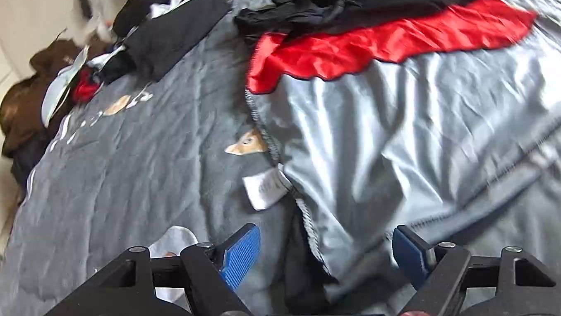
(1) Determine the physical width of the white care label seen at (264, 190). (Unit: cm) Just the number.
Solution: 3.6
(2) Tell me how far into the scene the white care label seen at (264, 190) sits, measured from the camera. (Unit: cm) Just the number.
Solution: 24.0
